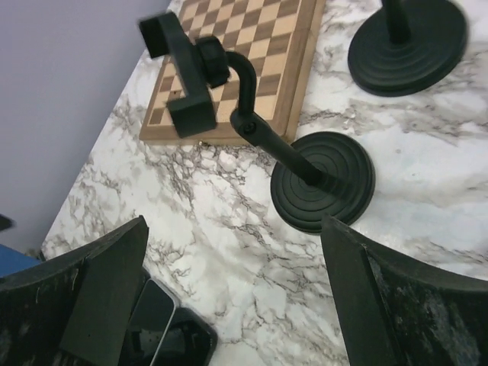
> By how much, and which way, is the phone at [153, 313] off to the side of the gripper in centimeters? Count right as positive.
-11.7
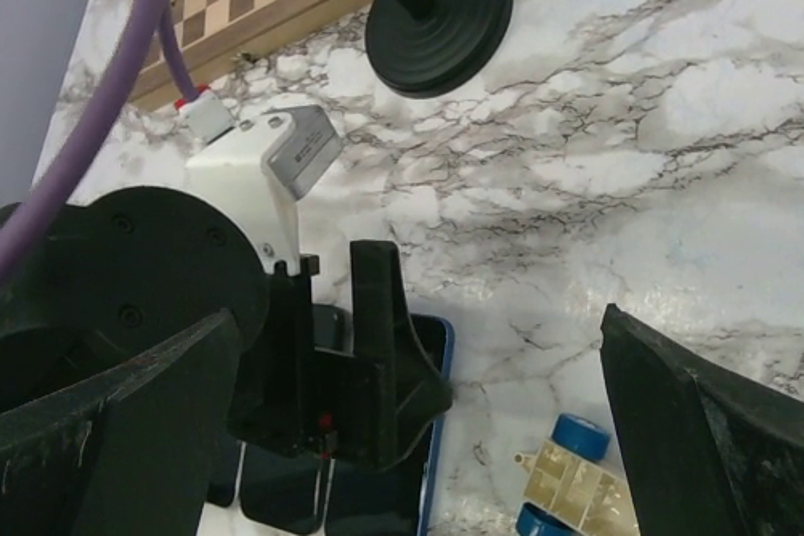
> By how much, and which way, is the stand at [442, 8] off to the side of the gripper in centimeters? Positive means right.
+0.7
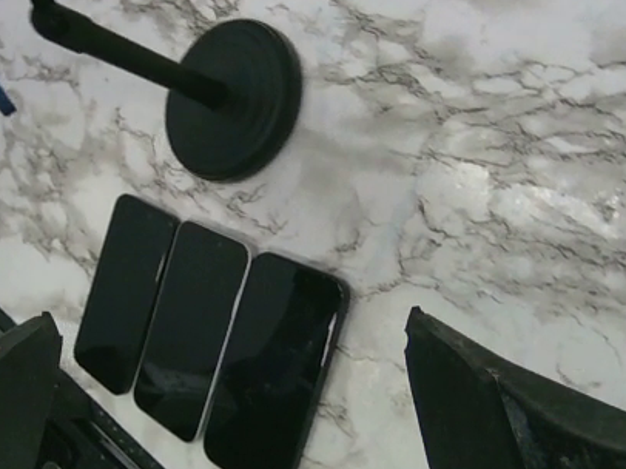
> By how much, and which way, is the phone at [293, 306] off to the side of the gripper in centimeters? Positive means right.
+3.0
